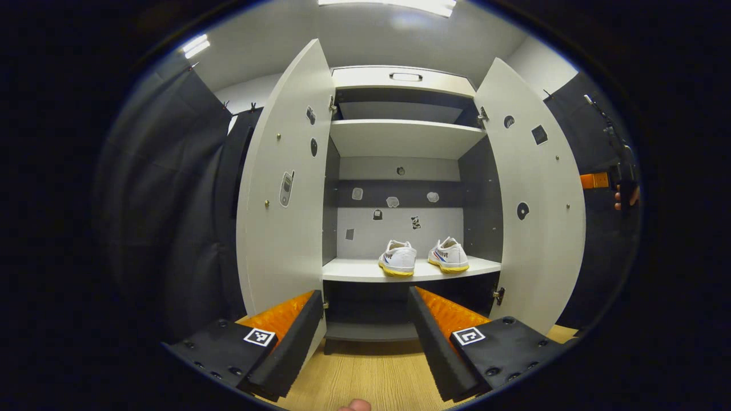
<question>Estimate the camera's range to the top drawer at [402, 77].</question>
<answer>459 millimeters</answer>
<question>Depth reading at the spot at pixel [481, 121]?</question>
<answer>468 millimeters</answer>
<question>How far do you reckon the spot at pixel [365, 205] is from the top drawer at [402, 77]?</question>
<answer>569 millimeters</answer>
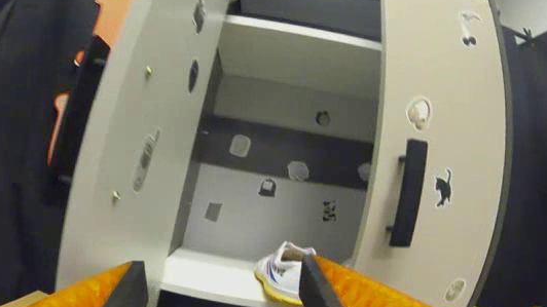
<question>Estimate the camera's range to the white shoe at [283, 273].</question>
<answer>431 millimeters</answer>
<question>Depth reading at the spot at pixel [147, 150]?</question>
<answer>252 millimeters</answer>
<question>How far do you reckon the white shoe at [283, 273] is from the spot at pixel [147, 150]?</question>
<answer>288 millimeters</answer>
